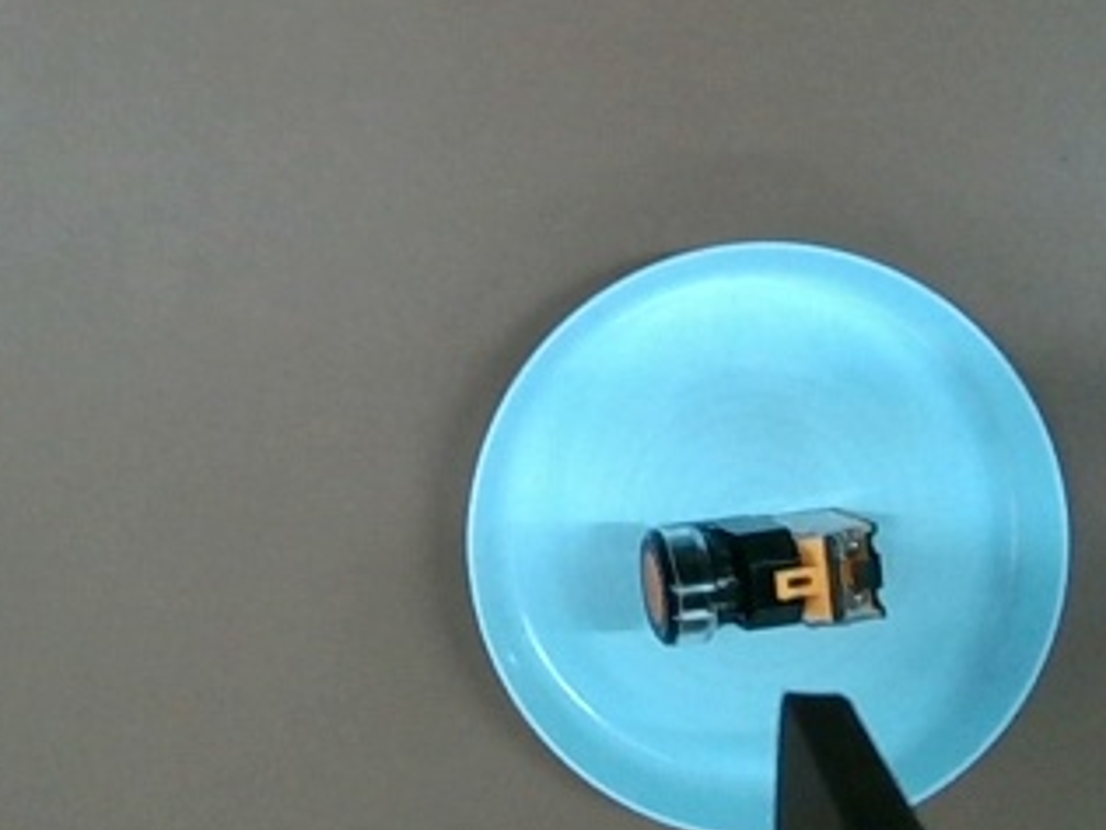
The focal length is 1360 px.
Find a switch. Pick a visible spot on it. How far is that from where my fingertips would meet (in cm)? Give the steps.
Where the fingertips would meet: pixel (377, 766), depth: about 16.4 cm
Switch: pixel (761, 583), depth: about 39.8 cm
Ahead = object depth - fingertip depth = 39.8 - 16.4 = 23.4 cm
Right of the fingertips: about 9.8 cm
Down from the fingertips: about 3.5 cm
Straight-line distance = sqrt(ahead^2 + right^2 + down^2) = sqrt(23.4^2 + 9.8^2 + 3.5^2) = 25.6 cm
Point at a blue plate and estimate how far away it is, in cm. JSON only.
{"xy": [768, 362], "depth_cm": 43.3}
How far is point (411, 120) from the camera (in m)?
0.442
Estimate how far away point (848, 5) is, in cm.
44.0
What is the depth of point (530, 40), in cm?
44.2
